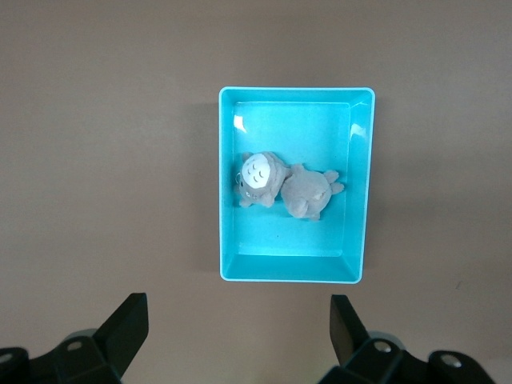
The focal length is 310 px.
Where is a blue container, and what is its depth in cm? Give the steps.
Pixel: (366, 177)
Endpoints: (294, 282), (296, 88)
Span in pixels = sqrt((296 - 294)**2 + (282 - 88)**2) = 194 px
Physical span ~ 32.5 cm
Distance = focal length * physical span / span in pixels = 310 * 32.5 / 194 = 51.9 cm
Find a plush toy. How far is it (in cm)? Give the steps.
Pixel: (284, 187)
Endpoints: (282, 187), (329, 197)
Span in pixels = sqrt((329 - 282)**2 + (197 - 187)**2) = 48 px
Physical span ~ 8.6 cm
Distance = focal length * physical span / span in pixels = 310 * 8.6 / 48 = 55.5 cm
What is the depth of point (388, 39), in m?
0.55
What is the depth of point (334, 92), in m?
0.50
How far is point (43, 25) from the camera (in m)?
0.57
